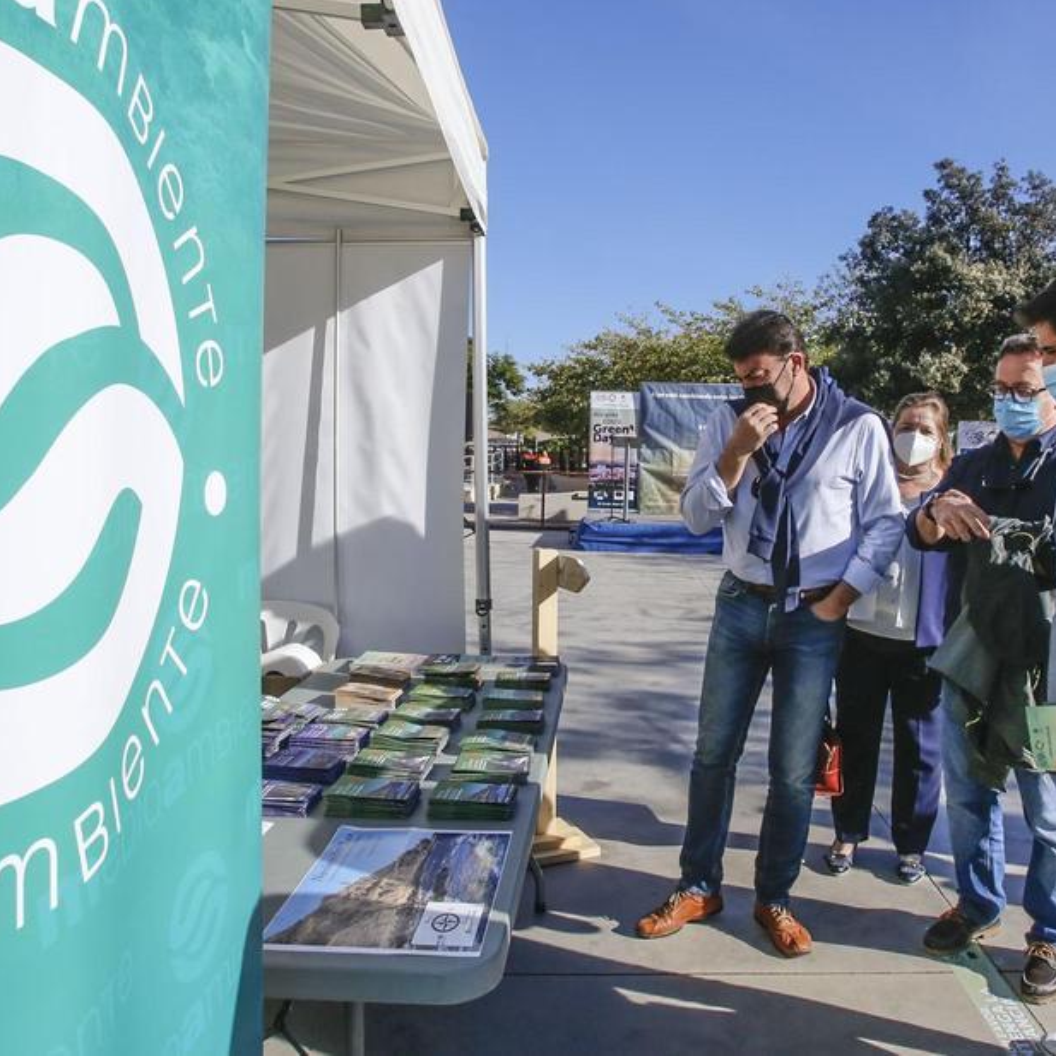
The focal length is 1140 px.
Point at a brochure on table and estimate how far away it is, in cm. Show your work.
Location: (394, 894)
Edges: (269, 921), (502, 872)
Size in the image = √((502 − 269)² + (921 − 872)²) = 238 px
True size ≈ 30.7 cm
Depth = focal length × true size ÷ size in the image = 1140 × 30.7 ÷ 238 = 147.1 cm
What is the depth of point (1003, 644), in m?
1.993
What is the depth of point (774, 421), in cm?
219.0
